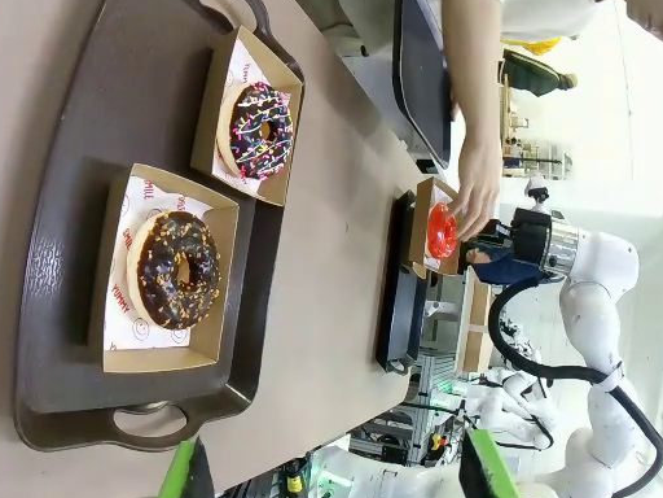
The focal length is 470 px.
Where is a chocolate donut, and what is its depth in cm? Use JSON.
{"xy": [171, 257], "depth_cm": 33.0}
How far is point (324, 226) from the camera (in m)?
0.684
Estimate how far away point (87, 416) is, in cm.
31.1
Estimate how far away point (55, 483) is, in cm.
28.5
